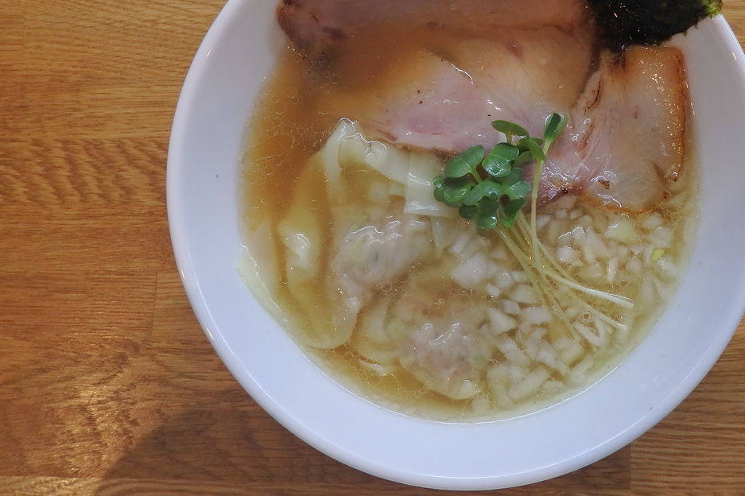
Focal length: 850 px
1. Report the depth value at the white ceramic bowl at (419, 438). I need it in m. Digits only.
0.300
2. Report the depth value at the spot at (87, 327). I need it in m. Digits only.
0.334
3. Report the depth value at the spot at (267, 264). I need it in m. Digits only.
0.321
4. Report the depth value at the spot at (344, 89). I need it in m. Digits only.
0.330
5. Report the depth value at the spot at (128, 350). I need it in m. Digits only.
0.333
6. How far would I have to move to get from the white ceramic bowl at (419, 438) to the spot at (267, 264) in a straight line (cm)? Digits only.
8.5
